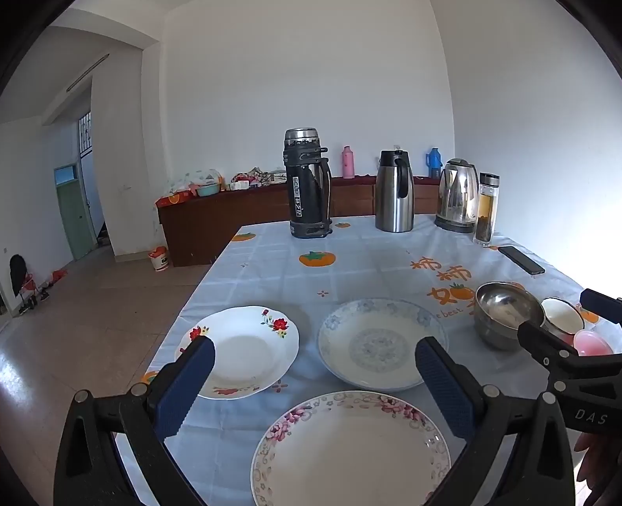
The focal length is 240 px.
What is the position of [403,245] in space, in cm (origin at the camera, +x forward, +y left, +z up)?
(63.4, -25.4, 2.3)

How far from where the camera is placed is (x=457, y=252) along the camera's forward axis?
22.43 inches

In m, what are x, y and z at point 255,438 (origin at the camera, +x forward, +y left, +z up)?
(0.194, 0.060, -0.193)

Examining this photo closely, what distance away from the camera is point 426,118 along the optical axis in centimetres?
234.2

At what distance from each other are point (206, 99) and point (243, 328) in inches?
119.08

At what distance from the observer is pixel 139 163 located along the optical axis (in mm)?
2530

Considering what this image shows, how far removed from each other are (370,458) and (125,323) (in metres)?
2.377

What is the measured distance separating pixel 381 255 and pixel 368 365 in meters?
0.350

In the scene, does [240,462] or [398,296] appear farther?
[398,296]

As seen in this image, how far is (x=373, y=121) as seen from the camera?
2.413 metres

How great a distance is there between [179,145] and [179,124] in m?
0.288

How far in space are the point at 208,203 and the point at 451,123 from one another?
3.047m

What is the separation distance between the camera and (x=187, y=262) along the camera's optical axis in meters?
2.671

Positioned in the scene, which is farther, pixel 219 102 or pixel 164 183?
pixel 164 183

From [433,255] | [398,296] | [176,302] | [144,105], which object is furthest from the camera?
[144,105]

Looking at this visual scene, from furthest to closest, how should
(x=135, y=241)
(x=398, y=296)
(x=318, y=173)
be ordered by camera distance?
1. (x=135, y=241)
2. (x=318, y=173)
3. (x=398, y=296)

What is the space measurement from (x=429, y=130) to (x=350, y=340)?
9.765ft

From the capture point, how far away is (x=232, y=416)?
219 millimetres

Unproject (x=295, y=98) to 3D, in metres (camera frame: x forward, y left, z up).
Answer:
(2.331, 0.183, 1.762)

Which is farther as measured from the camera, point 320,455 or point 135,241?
point 135,241

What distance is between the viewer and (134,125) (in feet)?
7.583

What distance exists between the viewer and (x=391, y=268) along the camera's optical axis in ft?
1.690

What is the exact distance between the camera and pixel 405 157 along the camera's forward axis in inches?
26.24
